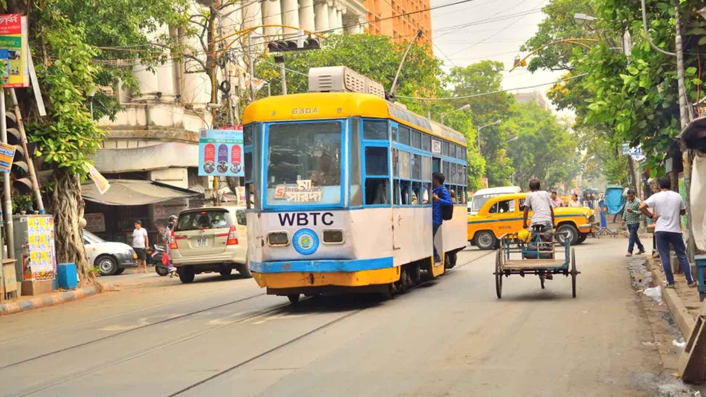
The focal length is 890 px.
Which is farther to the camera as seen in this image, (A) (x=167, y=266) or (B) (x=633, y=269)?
(A) (x=167, y=266)

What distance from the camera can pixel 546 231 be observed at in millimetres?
14133

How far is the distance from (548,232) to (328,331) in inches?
183

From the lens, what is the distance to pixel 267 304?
48.3ft

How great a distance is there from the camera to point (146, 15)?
96.0 ft

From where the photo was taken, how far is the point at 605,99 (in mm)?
14547

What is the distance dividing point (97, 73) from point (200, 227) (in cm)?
659

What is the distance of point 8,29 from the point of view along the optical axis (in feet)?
58.5

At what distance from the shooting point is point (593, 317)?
11352 millimetres

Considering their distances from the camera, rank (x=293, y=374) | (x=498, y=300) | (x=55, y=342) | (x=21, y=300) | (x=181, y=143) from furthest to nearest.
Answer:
1. (x=181, y=143)
2. (x=21, y=300)
3. (x=498, y=300)
4. (x=55, y=342)
5. (x=293, y=374)

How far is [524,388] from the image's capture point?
7.09 meters

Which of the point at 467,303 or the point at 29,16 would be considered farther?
the point at 29,16

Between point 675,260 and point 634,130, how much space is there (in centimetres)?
316

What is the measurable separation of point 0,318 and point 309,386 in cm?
1055

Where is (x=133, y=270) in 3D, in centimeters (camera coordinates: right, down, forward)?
(-800, 263, 3244)

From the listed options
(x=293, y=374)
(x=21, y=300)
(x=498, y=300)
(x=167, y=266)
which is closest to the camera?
(x=293, y=374)

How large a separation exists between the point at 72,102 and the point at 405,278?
959cm

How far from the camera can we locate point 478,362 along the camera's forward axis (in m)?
8.28

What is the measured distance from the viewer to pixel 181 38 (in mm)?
38719

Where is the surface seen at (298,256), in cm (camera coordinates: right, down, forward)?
(-81, 85, 1303)

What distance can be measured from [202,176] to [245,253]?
62.4 feet

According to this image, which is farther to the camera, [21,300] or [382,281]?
[21,300]

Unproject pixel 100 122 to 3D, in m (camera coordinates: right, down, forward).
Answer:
(-10.10, -3.05, 35.53)
